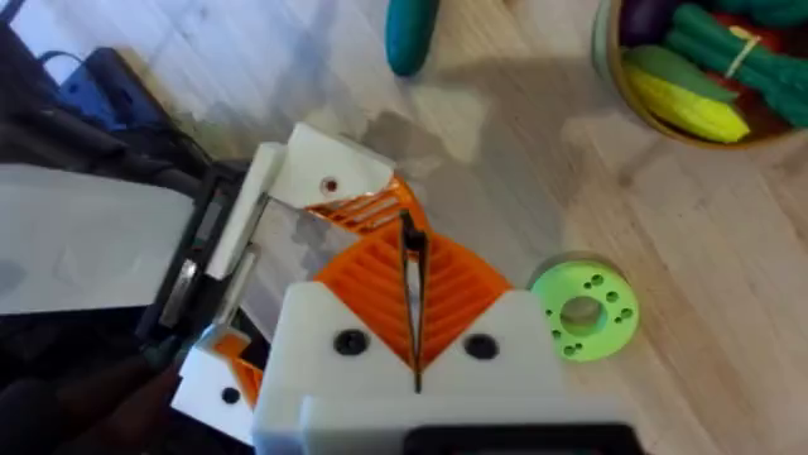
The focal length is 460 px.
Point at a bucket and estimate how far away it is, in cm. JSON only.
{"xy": [620, 87], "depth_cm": 26.4}
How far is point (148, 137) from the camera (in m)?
0.399
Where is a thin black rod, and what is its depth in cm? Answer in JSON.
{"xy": [415, 240], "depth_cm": 18.1}
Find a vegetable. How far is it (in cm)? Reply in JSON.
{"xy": [410, 30], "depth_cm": 33.4}
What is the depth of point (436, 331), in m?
0.147
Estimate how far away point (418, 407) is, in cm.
10.5
